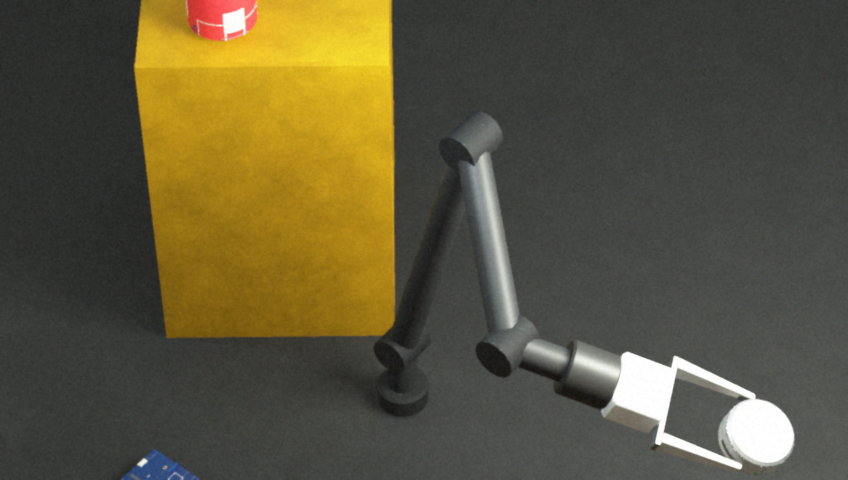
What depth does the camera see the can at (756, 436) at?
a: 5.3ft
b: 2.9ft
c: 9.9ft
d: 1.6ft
c: 9.9ft
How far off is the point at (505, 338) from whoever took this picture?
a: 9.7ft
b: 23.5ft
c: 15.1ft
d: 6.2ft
a: 9.7ft
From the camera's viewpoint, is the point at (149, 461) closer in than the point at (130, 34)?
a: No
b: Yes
b: Yes
